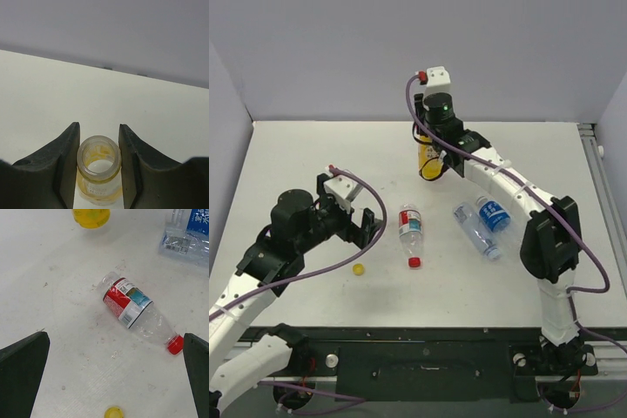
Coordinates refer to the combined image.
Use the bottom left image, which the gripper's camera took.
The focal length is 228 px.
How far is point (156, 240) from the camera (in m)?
0.47
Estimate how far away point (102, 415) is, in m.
0.35
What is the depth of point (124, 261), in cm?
45.7
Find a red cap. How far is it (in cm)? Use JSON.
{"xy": [174, 344], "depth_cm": 36.7}
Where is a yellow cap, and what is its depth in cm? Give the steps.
Location: (114, 416)
Opposite edges: (104, 416), (124, 416)
Apparent size = 124 - 104 = 20 px
True size: about 3.1 cm
Depth = focal length * true size / apparent size = 228 * 3.1 / 20 = 35.3 cm
